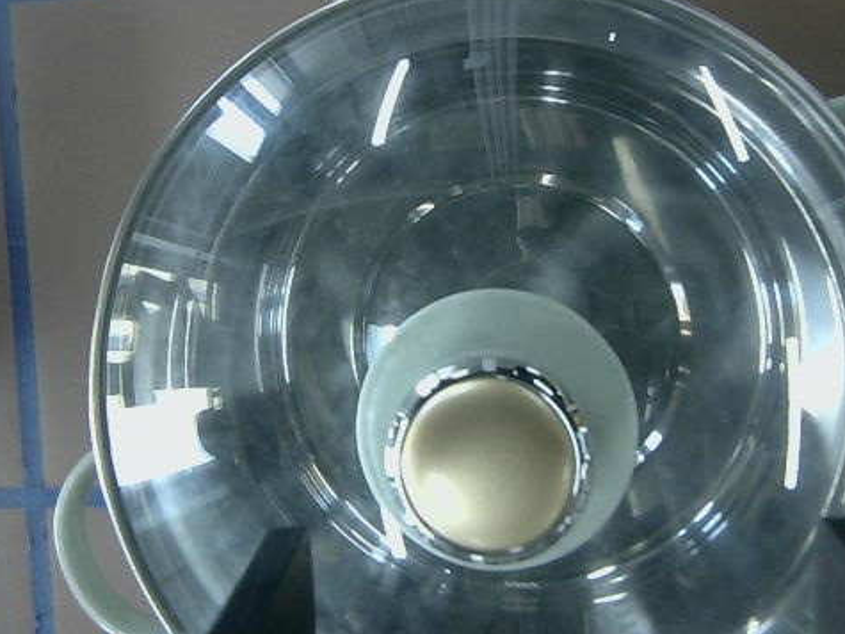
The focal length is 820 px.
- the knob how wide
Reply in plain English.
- Width-wise, the knob comes in at 3.8 centimeters.
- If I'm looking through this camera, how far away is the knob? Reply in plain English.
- The camera is separated from the knob by 17.0 centimeters.
